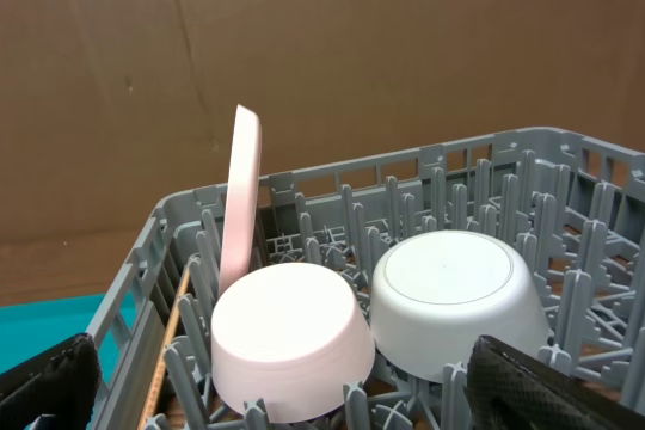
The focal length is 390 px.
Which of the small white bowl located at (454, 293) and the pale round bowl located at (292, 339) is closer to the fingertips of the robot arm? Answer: pale round bowl
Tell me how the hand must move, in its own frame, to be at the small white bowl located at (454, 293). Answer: 10.3 cm right; 6.9 cm down; 12.0 cm forward
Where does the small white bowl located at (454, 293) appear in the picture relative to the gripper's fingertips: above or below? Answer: above
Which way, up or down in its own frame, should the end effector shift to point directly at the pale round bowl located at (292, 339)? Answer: down
